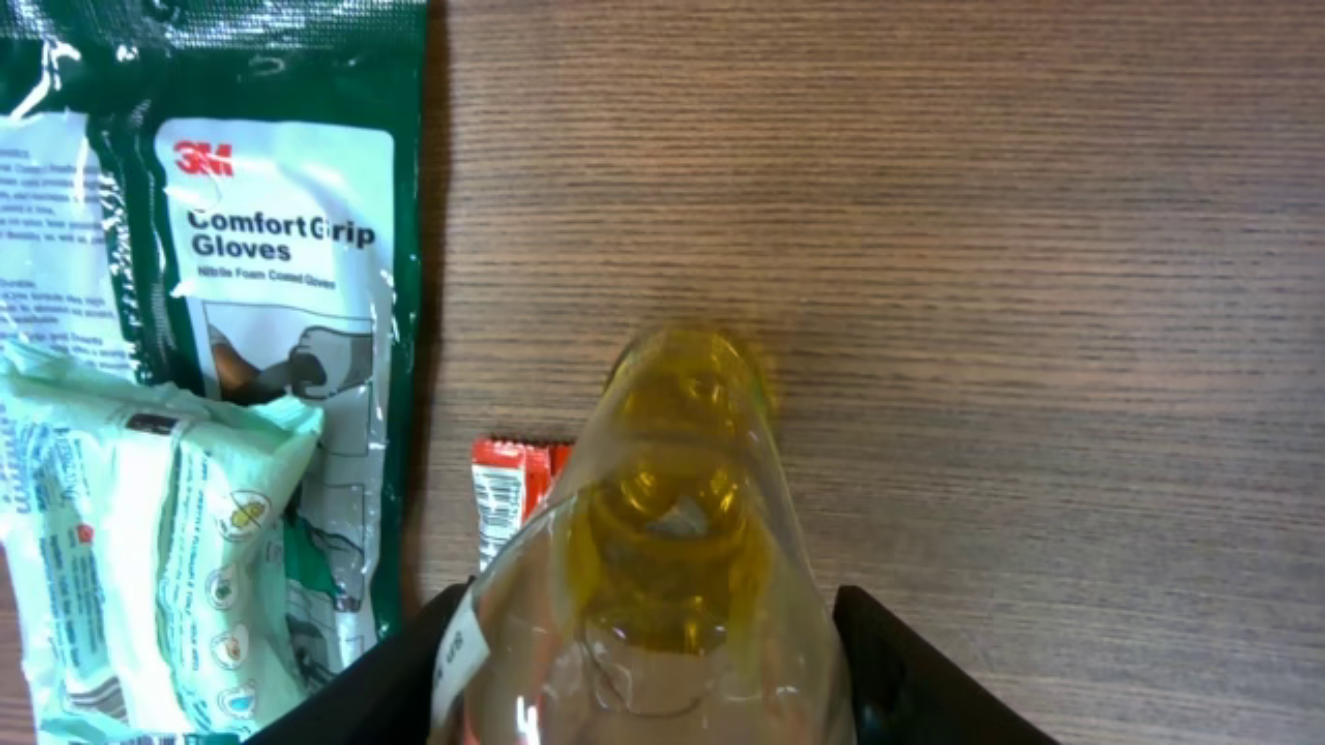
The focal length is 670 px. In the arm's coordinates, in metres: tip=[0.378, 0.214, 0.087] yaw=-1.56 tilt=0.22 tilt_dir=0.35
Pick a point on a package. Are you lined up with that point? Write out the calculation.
Package: at (210, 123)
Where the gripper would land: (684, 419)
Offset right in the picture: about -0.120 m
Offset up in the picture: about 0.079 m
Picture right, in the arm's axes = (cos(yaw), sin(yaw)) = (cos(-1.56), sin(-1.56)) = (0.011, -1.000)
Picture up, in the arm's axes = (-sin(yaw), cos(yaw)) = (1.000, 0.011)
Move = offset right * picture right + offset up * picture up = -0.120 * (0.011, -1.000) + 0.079 * (1.000, 0.011) = (0.078, 0.121) m
New position = tip + move = (0.378, 0.214) + (0.078, 0.121) = (0.456, 0.335) m
Length of the move = sqrt(0.078^2 + 0.121^2) = 0.144 m
Lined up (within 0.02 m)? 0.144 >= 0.02, so no
